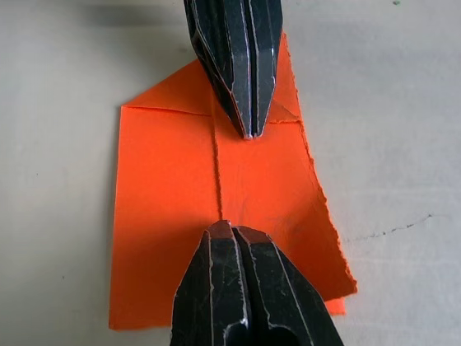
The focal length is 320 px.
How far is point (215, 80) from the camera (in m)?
0.12
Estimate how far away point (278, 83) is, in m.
0.14
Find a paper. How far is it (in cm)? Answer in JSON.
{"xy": [188, 176], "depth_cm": 11.3}
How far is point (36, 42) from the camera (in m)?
0.13
